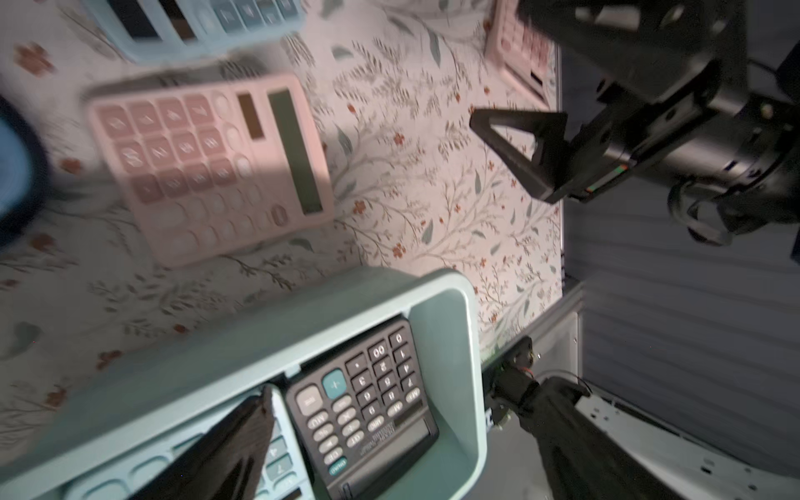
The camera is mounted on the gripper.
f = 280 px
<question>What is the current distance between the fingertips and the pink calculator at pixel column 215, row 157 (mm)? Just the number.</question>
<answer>223</answer>
